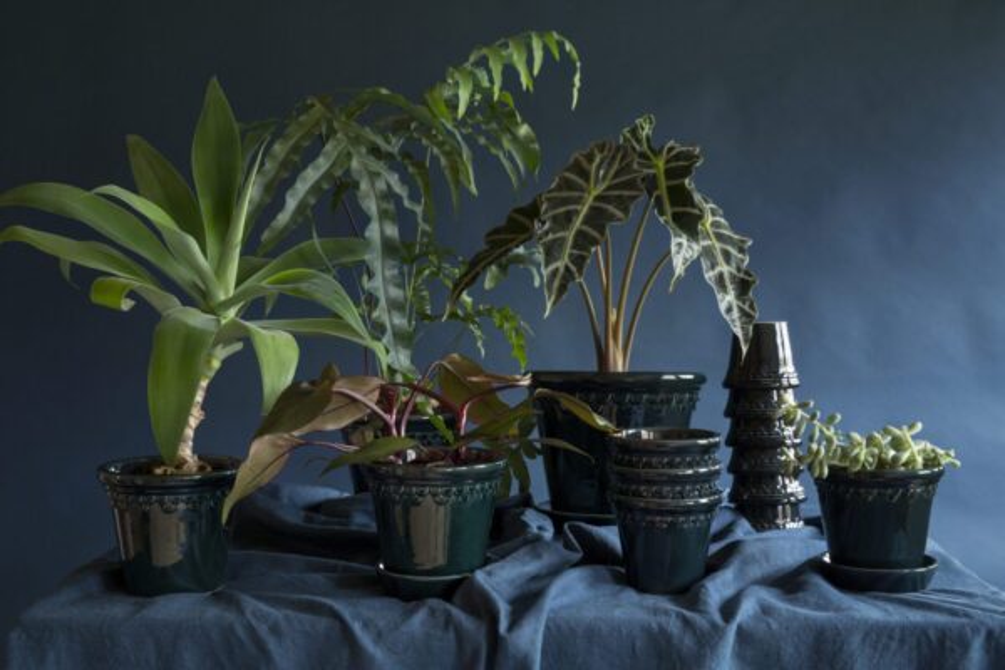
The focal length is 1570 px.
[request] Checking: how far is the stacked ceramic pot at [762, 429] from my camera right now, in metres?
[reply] 2.163 m
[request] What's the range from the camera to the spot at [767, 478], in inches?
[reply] 85.5 in
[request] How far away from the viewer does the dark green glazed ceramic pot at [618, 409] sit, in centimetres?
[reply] 207.6 cm
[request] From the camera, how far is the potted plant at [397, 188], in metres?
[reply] 2.048 m
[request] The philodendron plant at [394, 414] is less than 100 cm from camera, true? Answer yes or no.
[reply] No
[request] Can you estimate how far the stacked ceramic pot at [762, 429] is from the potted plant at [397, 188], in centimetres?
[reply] 60.3 cm
